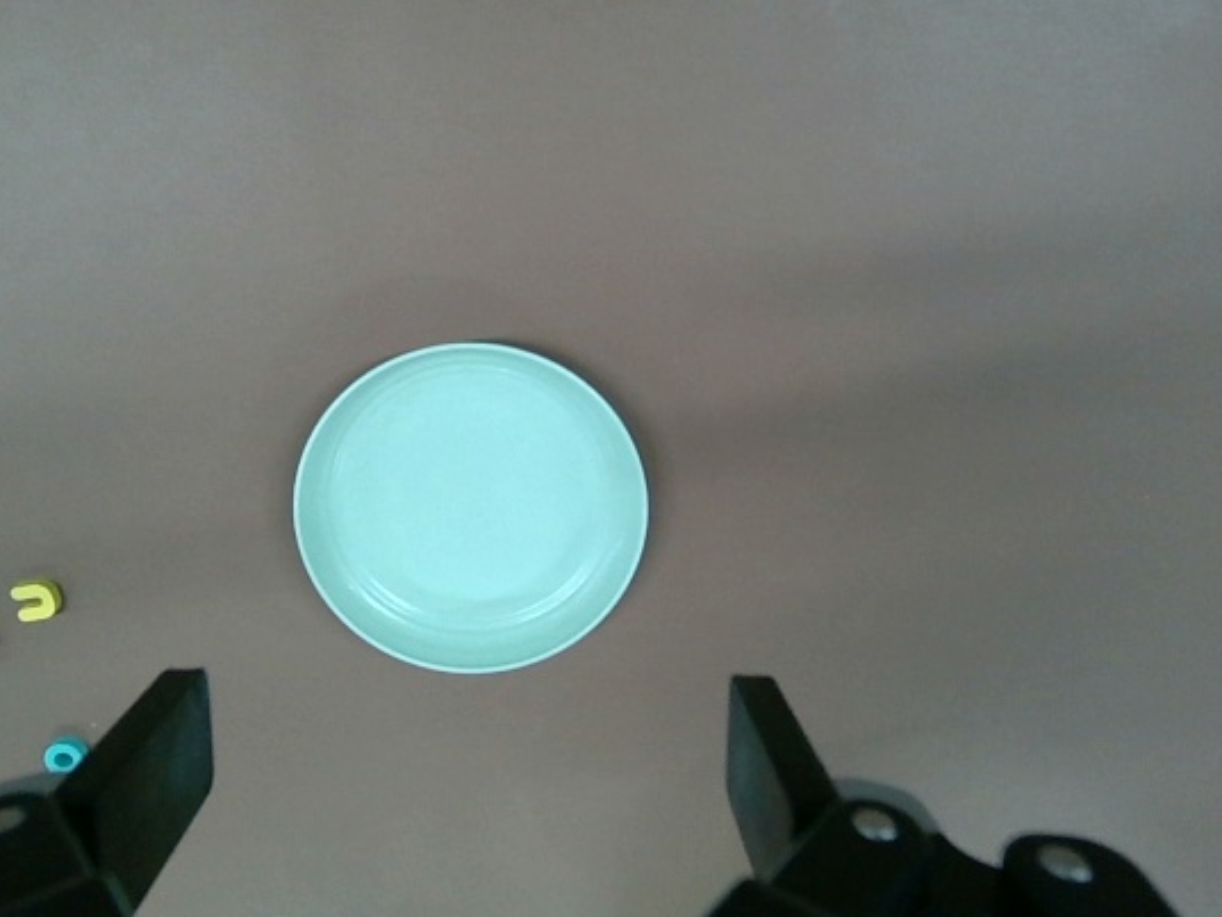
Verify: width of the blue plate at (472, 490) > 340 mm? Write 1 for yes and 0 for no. 0
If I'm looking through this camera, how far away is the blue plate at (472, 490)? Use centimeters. About 51.2 cm.
